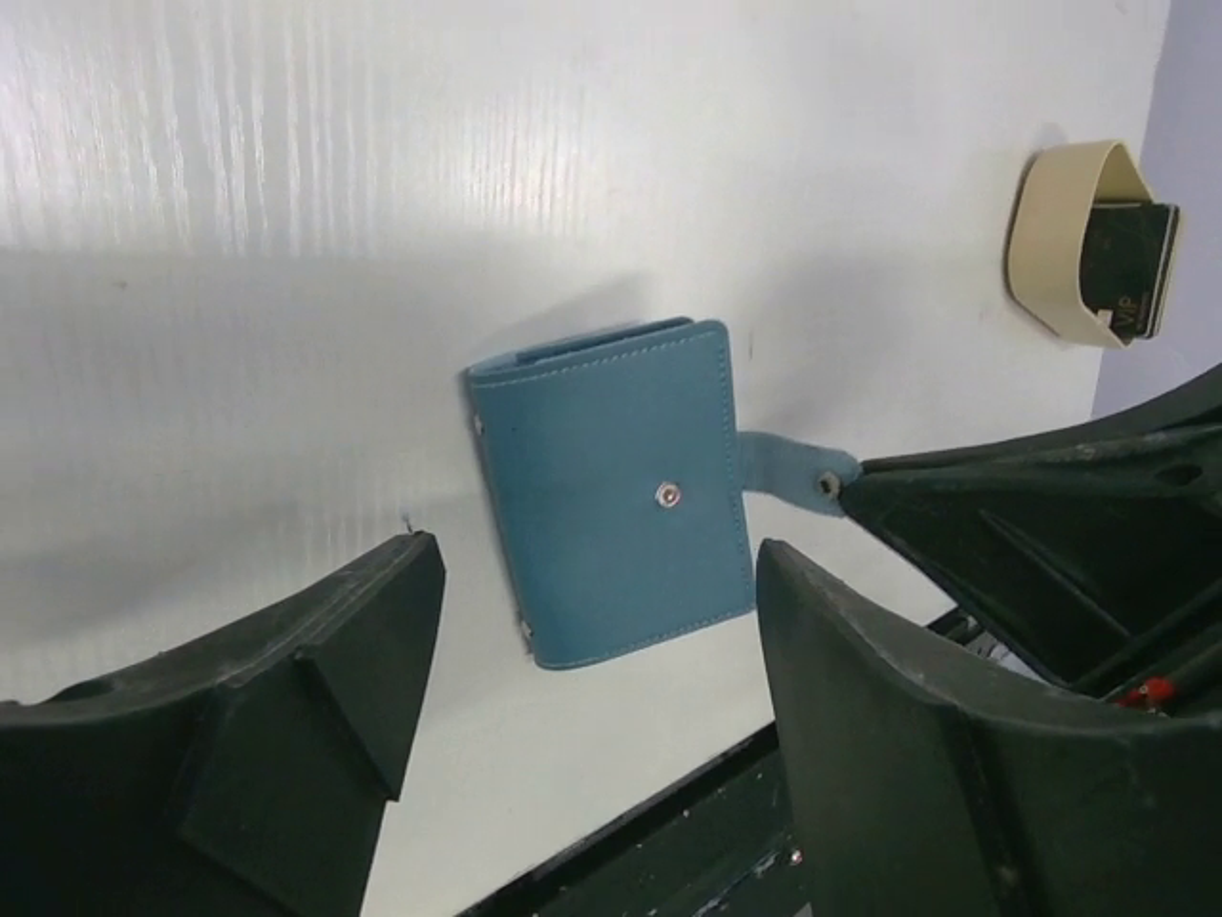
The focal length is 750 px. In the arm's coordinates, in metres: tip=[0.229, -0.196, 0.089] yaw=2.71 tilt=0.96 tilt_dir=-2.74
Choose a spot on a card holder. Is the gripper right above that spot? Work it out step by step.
Card holder: pixel (621, 463)
Spot straight below the gripper: (398, 468)
Error right in the picture ≈ 0.061 m
Error up in the picture ≈ -0.004 m
Picture right, in the arm's axes = (cos(yaw), sin(yaw)) = (cos(2.71), sin(2.71)) = (-0.908, 0.418)
Picture up, in the arm's axes = (-sin(yaw), cos(yaw)) = (-0.418, -0.908)
Move = error right × picture right + error up × picture up = 0.061 × (-0.908, 0.418) + (-0.004) × (-0.418, -0.908) = (-0.054, 0.029) m
Target = tip + move = (0.229, -0.196) + (-0.054, 0.029) = (0.175, -0.167) m
Distance to move = √((-0.054)² + 0.029²) = 0.061 m
Lined up (within 0.02 m)? 0.061 ≥ 0.02, so no
